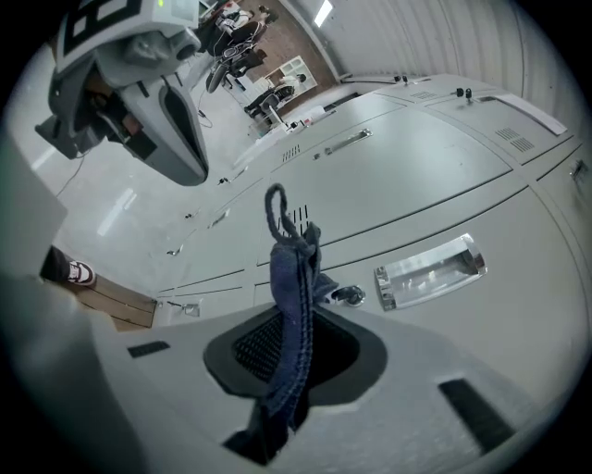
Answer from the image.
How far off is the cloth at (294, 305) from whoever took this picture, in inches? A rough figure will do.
3 in
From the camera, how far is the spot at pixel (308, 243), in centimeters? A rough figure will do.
11 cm
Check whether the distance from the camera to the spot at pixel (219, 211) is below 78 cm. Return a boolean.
true
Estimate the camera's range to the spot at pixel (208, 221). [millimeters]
503 mm
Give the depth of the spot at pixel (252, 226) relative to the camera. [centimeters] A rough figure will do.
29 cm
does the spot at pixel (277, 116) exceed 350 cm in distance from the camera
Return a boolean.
false
